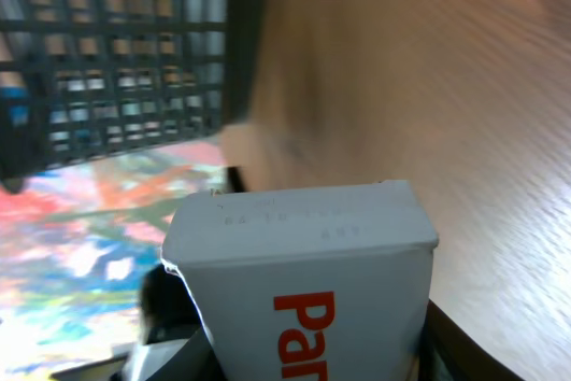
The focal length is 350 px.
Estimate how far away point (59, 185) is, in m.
0.926
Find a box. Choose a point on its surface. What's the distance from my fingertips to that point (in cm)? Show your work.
Where the fingertips would meet: at (316, 320), depth: about 9.5 cm
Box: at (302, 263), depth: about 6.0 cm
Ahead = object depth - fingertip depth = 6.0 - 9.5 = -3.5 cm
Right of the fingertips: about -0.2 cm
Down from the fingertips: about -2.3 cm
Distance = sqrt(ahead^2 + right^2 + down^2) = sqrt((-3.5)^2 + (-0.2)^2 + (-2.3)^2) = 4.2 cm
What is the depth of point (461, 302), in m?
0.182
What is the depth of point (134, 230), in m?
1.128
